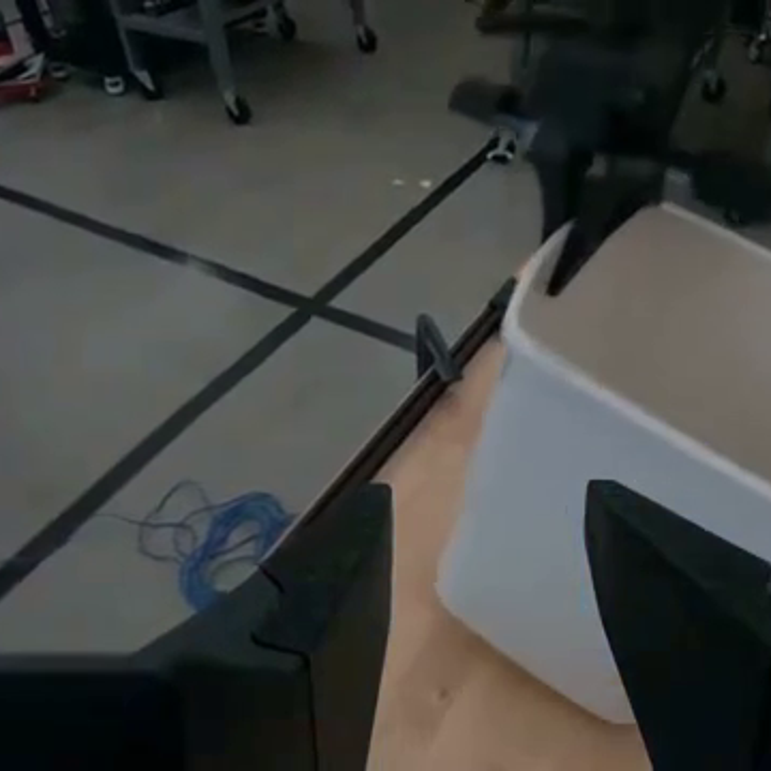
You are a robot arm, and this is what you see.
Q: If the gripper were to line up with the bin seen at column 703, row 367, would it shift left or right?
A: right
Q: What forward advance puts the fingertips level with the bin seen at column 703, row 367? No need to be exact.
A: 0.31 m
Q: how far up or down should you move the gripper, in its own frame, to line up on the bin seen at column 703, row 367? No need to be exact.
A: down: 0.08 m
